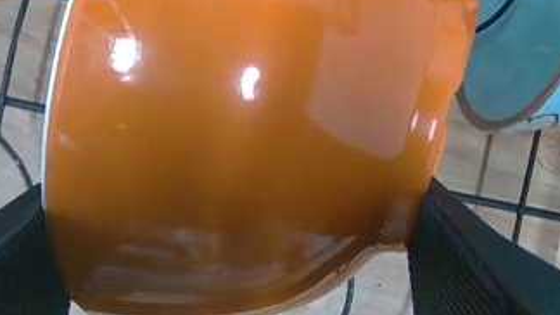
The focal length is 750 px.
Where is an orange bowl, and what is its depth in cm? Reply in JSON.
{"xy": [268, 26], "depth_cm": 10.9}
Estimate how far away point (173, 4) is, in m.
0.107
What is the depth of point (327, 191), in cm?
11.6
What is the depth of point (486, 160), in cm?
27.4
